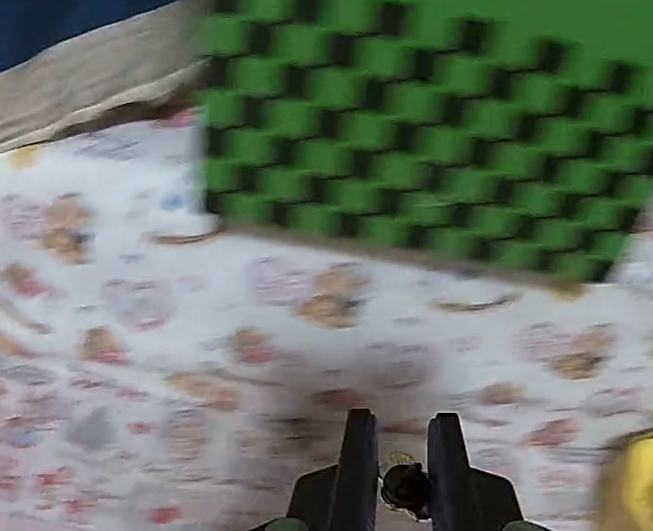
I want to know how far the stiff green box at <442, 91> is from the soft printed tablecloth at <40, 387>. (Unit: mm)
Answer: Straight line: 280 mm.
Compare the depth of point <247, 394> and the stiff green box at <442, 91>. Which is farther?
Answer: Point <247, 394>, it's more distant.
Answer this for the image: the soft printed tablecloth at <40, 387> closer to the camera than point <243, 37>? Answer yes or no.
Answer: No.
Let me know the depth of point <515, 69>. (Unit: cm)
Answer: Its depth is about 16.3 cm.
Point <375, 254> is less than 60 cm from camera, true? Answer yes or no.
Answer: Yes.
